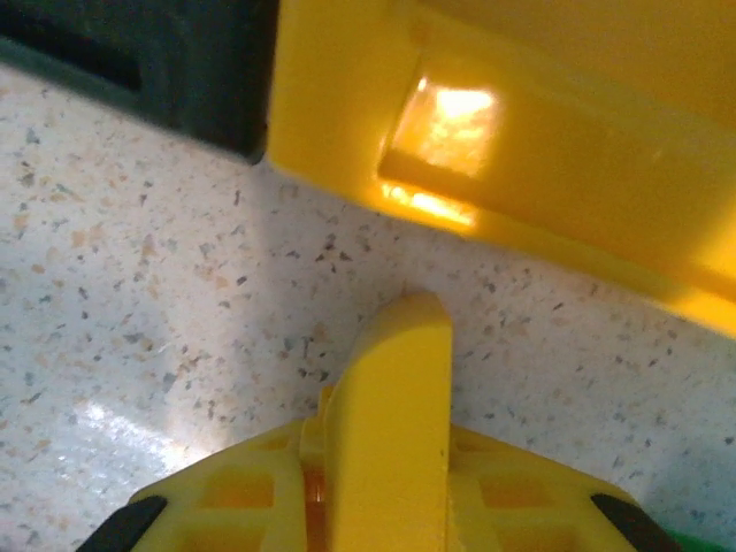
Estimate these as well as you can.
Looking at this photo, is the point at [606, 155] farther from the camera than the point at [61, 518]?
No

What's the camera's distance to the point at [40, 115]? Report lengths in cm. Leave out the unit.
9.0

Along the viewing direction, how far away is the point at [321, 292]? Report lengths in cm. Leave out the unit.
9.8

